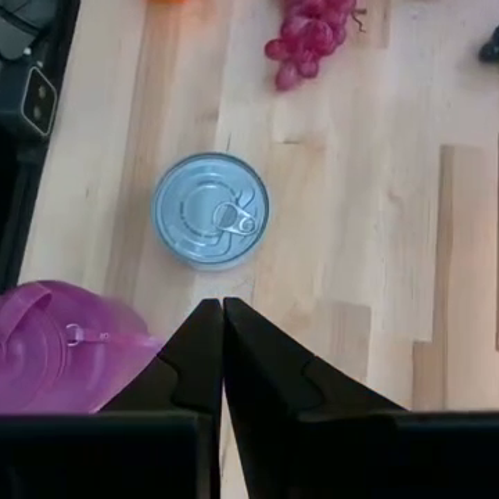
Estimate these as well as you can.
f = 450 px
Using the usual image convention with the origin at the top-left corner, which has a smaller row index: the pull-tab lid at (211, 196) or the purple plastic bottle at (47, 345)?
The pull-tab lid.
Exchanging the purple plastic bottle at (47, 345) with the pull-tab lid, does the purple plastic bottle at (47, 345) travel toward the image's right or left side?
Right.
A hand sweeping in sideways from the right side of the frame would come level with which one first, the pull-tab lid or the purple plastic bottle at (47, 345)?
The pull-tab lid.
If you ran a tape measure from the lens to each object, which of the purple plastic bottle at (47, 345) or the pull-tab lid would give the smaller reading?
The purple plastic bottle.
Starting at the camera, which would the arm touch after the longer straight move, the pull-tab lid or the purple plastic bottle at (47, 345)?
The pull-tab lid.
